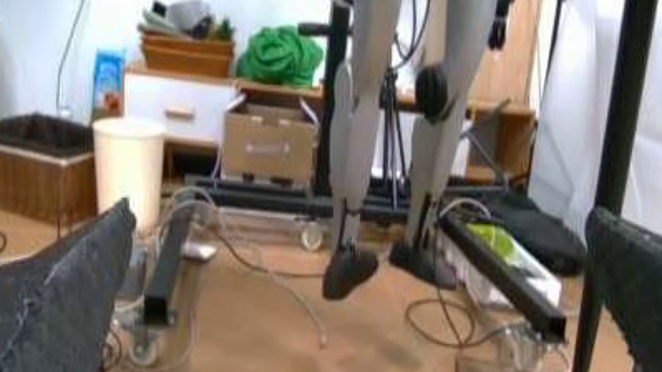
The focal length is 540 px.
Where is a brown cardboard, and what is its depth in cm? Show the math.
Position in the image: (267, 140)
Edges: (225, 138), (312, 148)
Size in the image = sqrt((312 - 225)**2 + (148 - 138)**2) = 88 px
Physical size ~ 35.1 cm
Distance from the camera = focal length * physical size / size in the image = 540 * 35.1 / 88 = 215.4 cm
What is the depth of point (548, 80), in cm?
238.4
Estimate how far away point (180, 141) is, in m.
2.338
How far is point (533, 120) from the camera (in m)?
2.501
